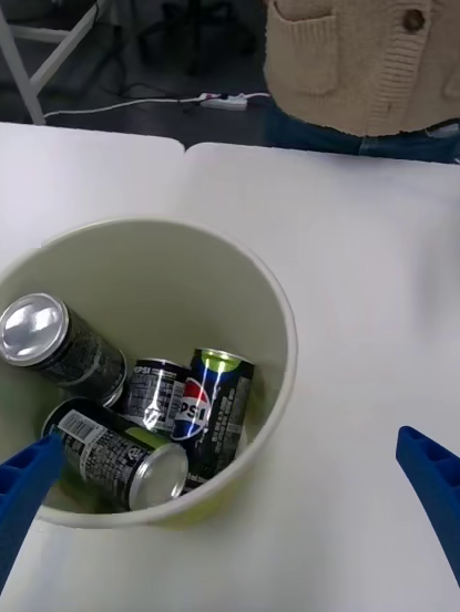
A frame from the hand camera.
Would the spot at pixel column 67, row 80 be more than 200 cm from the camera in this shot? yes
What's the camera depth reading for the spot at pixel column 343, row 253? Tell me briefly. I'd say 59.4 cm.
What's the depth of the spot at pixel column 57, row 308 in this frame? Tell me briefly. 29.3 cm or so.
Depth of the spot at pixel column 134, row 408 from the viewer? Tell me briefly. I'd estimate 34.2 cm.
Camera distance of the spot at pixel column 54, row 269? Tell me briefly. Close to 31.7 cm.
